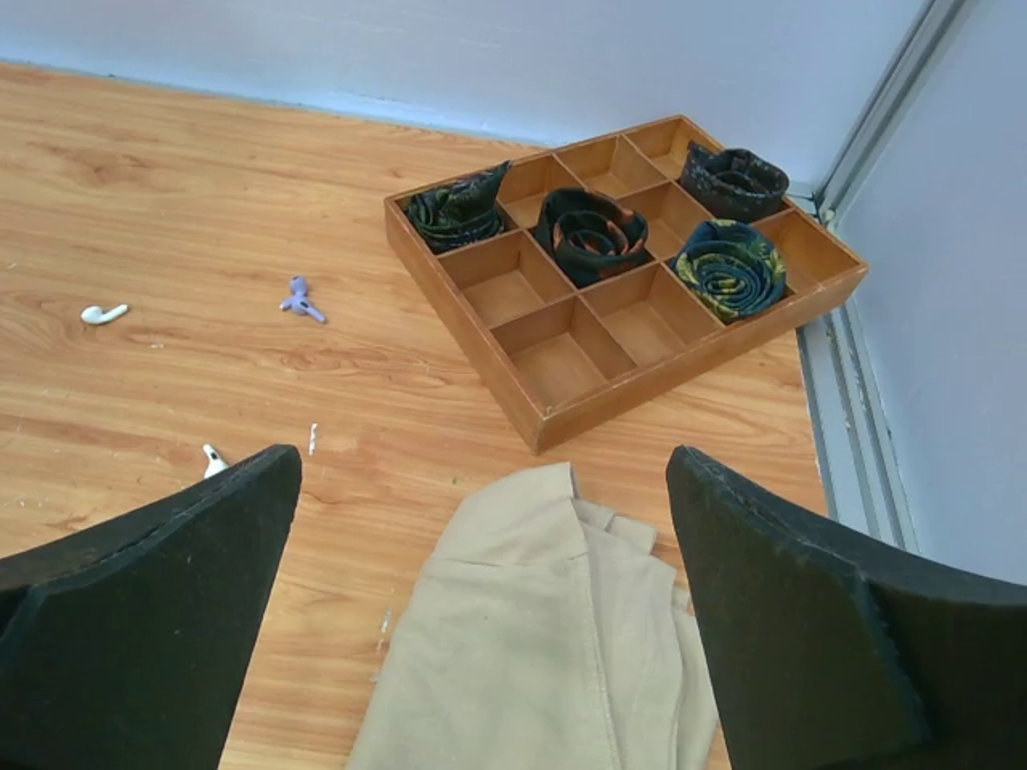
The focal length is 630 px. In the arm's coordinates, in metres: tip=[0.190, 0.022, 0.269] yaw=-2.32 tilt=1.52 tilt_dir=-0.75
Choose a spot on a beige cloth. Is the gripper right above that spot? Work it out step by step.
Beige cloth: pixel (548, 650)
Where the gripper would land: (458, 680)
Error right in the image ≈ 0.047 m
Error up in the image ≈ 0.012 m
Image right, in the arm's axes = (cos(yaw), sin(yaw)) = (cos(-2.32), sin(-2.32)) = (-0.681, -0.732)
Image up, in the arm's axes = (-sin(yaw), cos(yaw)) = (0.732, -0.681)
Move = error right × image right + error up × image up = 0.047 × (-0.681, -0.732) + 0.012 × (0.732, -0.681) = (-0.023, -0.043) m
New position = tip + move = (0.190, 0.022) + (-0.023, -0.043) = (0.167, -0.021) m
Length of the move = √((-0.023)² + (-0.043)²) = 0.049 m
Lined up (within 0.02 m)? 0.049 ≥ 0.02, so no
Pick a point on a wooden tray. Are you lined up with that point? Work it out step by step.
Wooden tray: pixel (568, 356)
Where the gripper would land: (458, 680)
Error right in the image ≈ 0.077 m
Error up in the image ≈ 0.251 m
Image right, in the arm's axes = (cos(yaw), sin(yaw)) = (cos(-2.32), sin(-2.32)) = (-0.681, -0.732)
Image up, in the arm's axes = (-sin(yaw), cos(yaw)) = (0.732, -0.681)
Move = error right × image right + error up × image up = 0.077 × (-0.681, -0.732) + 0.251 × (0.732, -0.681) = (0.131, -0.227) m
New position = tip + move = (0.190, 0.022) + (0.131, -0.227) = (0.321, -0.205) m
Length of the move = √(0.131² + (-0.227)²) = 0.262 m
Lined up (within 0.02 m)? 0.262 ≥ 0.02, so no
